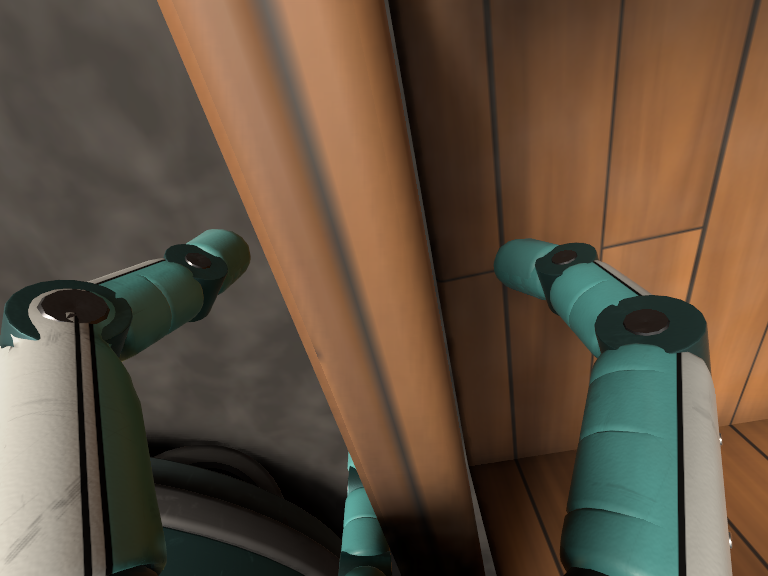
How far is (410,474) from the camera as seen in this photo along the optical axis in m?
0.039

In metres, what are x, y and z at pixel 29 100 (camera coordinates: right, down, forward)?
(-0.207, -0.110, 0.197)

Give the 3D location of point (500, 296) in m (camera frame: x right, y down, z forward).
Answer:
(0.064, 0.005, 0.184)

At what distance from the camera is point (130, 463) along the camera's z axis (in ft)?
0.168

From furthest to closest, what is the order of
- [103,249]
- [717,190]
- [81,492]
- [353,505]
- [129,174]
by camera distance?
1. [103,249]
2. [129,174]
3. [717,190]
4. [353,505]
5. [81,492]

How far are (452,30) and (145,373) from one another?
1.103 feet

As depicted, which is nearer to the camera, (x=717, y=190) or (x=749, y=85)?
(x=749, y=85)

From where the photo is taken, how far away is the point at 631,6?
0.126 m

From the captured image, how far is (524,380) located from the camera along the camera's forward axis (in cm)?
21.4

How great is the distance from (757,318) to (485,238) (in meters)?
0.173

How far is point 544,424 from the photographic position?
0.233 m

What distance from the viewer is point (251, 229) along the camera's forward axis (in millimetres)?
236

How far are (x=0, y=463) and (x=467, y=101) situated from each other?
0.535 ft

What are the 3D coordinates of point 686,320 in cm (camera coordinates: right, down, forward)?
(5.9, 0.6, 6.5)

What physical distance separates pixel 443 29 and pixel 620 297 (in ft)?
0.385

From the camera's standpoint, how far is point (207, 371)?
0.968 feet

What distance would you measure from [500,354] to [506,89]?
0.140 meters

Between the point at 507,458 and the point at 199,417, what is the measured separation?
0.911 feet

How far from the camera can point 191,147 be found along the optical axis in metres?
0.210

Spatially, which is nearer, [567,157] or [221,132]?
[221,132]

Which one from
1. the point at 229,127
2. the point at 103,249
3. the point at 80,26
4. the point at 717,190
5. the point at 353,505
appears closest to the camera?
the point at 229,127

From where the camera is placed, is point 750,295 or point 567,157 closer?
point 567,157

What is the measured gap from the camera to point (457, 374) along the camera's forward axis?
211mm
